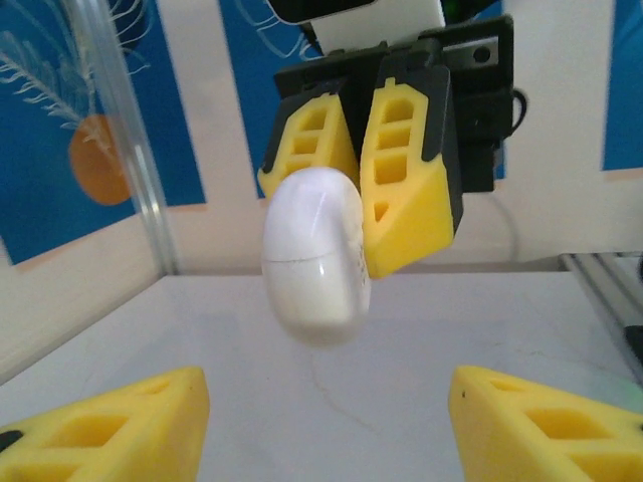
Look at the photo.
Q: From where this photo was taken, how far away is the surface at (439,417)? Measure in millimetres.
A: roughly 344 mm
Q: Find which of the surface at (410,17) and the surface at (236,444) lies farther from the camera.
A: the surface at (236,444)
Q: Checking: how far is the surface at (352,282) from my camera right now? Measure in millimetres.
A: roughly 98 mm
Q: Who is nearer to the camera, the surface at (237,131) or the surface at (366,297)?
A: the surface at (366,297)
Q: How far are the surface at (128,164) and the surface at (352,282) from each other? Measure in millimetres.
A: roughly 769 mm
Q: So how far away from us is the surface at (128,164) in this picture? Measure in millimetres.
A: roughly 749 mm
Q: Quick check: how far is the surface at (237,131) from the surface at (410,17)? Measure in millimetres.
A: roughly 583 mm
